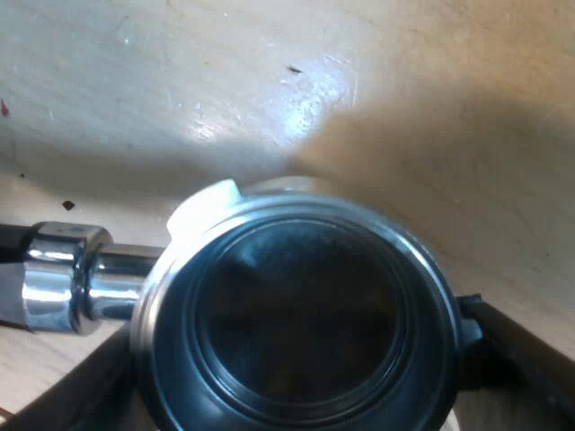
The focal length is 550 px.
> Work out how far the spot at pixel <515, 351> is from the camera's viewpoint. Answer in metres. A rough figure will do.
roughly 0.09m
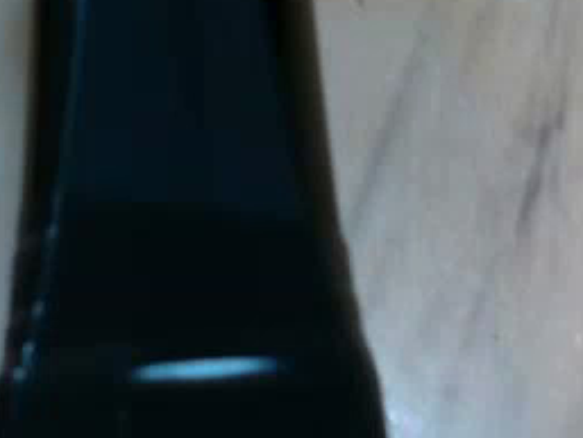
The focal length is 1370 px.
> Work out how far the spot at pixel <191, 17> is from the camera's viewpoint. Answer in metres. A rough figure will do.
roughly 0.10m
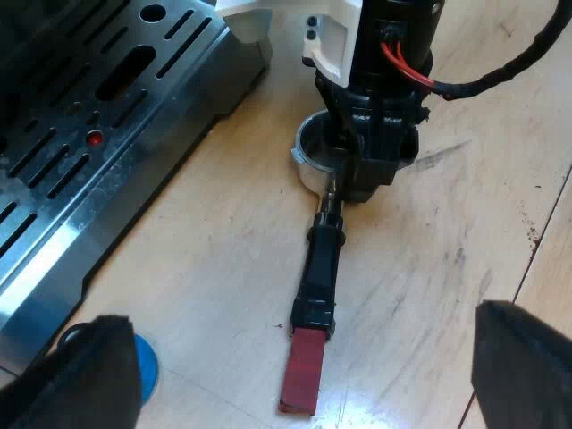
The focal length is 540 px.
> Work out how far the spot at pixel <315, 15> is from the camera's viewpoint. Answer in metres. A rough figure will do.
roughly 0.28m
